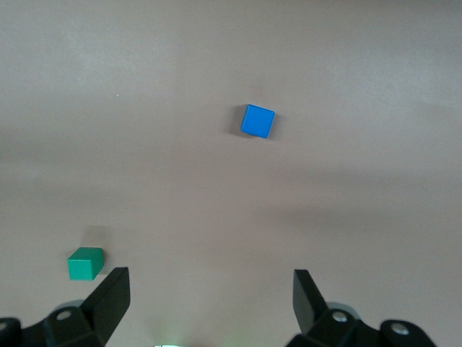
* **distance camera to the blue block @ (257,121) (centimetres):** 50
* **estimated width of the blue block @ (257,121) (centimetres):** 5
